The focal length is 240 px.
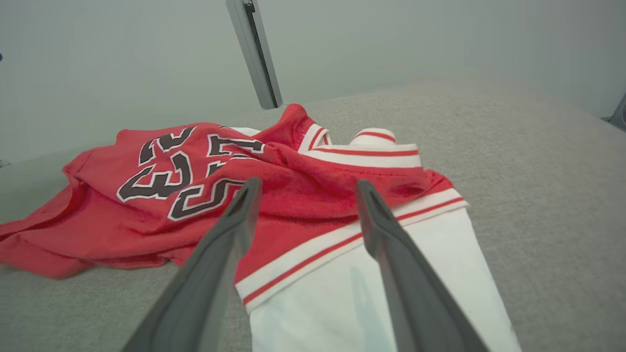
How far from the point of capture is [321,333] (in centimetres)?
12.4

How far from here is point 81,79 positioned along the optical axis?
24.65 inches

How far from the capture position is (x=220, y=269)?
66mm

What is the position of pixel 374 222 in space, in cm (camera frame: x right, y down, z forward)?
(2.2, 1.7, 8.3)

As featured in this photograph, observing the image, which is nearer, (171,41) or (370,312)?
(370,312)

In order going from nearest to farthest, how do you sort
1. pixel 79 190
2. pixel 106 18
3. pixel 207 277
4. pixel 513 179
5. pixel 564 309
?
1. pixel 207 277
2. pixel 564 309
3. pixel 513 179
4. pixel 79 190
5. pixel 106 18

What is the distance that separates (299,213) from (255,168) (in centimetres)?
4.4

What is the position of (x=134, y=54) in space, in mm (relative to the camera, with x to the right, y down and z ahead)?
(-444, -300, 587)

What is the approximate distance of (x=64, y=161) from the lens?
36.5 centimetres

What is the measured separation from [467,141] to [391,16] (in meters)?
0.45

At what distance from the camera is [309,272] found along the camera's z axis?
0.14 meters

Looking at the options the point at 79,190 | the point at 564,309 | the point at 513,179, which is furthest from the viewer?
the point at 79,190

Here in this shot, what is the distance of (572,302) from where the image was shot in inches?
4.66

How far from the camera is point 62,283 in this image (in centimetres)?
17.5

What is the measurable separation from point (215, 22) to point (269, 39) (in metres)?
0.12

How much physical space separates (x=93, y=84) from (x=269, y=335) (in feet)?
2.75

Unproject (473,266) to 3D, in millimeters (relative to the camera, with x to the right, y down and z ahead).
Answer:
(96, 55, 140)

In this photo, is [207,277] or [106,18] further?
[106,18]

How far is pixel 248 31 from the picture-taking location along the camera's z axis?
0.56 meters

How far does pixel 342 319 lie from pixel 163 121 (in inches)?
30.43

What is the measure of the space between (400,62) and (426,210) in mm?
547

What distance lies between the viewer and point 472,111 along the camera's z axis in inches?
10.48

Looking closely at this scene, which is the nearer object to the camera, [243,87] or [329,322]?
[329,322]
